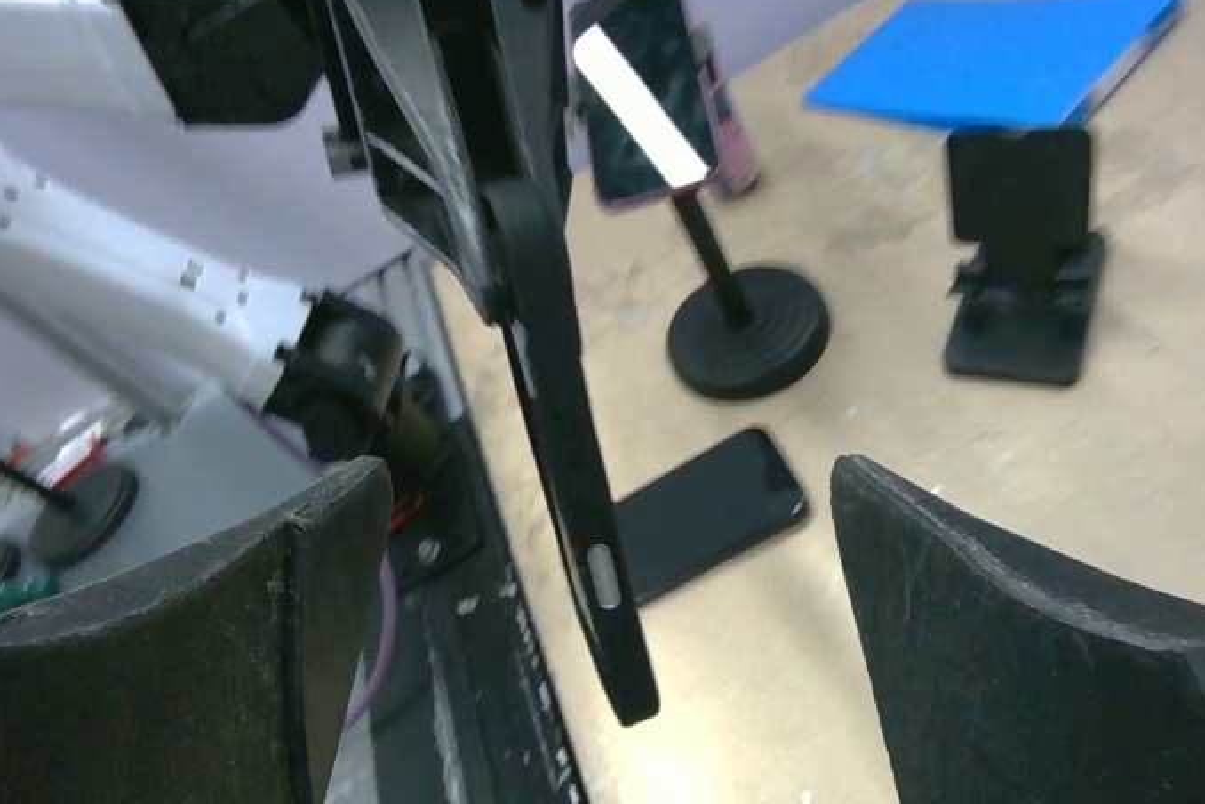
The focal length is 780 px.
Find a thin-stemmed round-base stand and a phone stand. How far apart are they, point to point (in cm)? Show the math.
Thin-stemmed round-base stand: at (79, 523), depth ~ 69.2 cm
Phone stand: at (747, 331), depth ~ 50.5 cm
Gap in the image plane ~ 59.5 cm
Depth gap = 69.2 - 50.5 = 18.7 cm
Straight-line distance = sqrt(gap in the image plane**2 + depth gap**2) = sqrt(59.5**2 + 18.7**2) = 62.4 cm
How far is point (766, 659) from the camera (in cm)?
38.8
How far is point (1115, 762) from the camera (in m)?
0.065
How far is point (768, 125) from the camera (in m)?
0.670
